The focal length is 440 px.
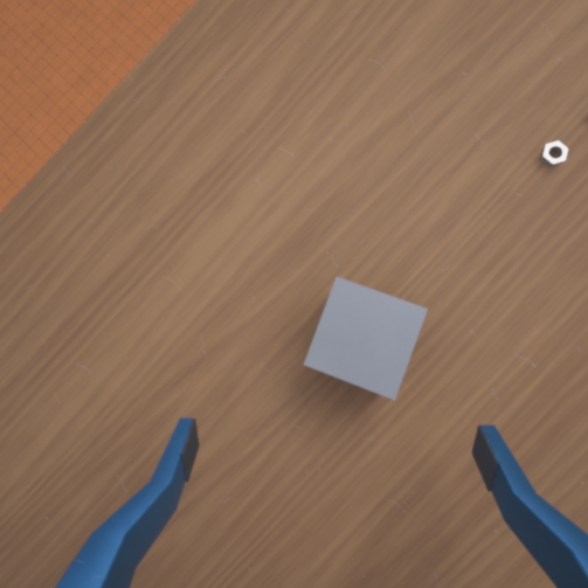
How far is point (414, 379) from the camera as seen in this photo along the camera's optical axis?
20.7 cm

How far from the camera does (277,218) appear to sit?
22.3 cm

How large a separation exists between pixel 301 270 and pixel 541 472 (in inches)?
5.64

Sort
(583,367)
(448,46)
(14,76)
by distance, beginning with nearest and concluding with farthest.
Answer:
(583,367) → (448,46) → (14,76)

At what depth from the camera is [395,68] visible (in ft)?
0.740

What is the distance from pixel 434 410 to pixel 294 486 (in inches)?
2.97

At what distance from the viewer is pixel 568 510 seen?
0.634 feet

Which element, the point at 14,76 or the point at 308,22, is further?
the point at 14,76

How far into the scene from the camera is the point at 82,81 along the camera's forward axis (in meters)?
1.252

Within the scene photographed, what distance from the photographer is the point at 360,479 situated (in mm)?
204

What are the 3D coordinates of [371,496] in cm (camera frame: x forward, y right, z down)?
(20.3, 3.6, 9.4)

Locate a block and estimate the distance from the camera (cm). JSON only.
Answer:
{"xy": [366, 337], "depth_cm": 17.4}

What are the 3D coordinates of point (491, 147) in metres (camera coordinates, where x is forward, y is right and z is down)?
(0.215, 0.096, -0.071)

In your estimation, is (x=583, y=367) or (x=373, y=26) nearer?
(x=583, y=367)

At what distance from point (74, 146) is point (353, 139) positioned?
0.501 ft

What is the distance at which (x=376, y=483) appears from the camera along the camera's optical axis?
0.666 ft

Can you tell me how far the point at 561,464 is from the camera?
0.196m

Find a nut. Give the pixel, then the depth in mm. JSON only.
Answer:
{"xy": [557, 149], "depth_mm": 209}

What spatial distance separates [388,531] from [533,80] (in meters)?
0.227
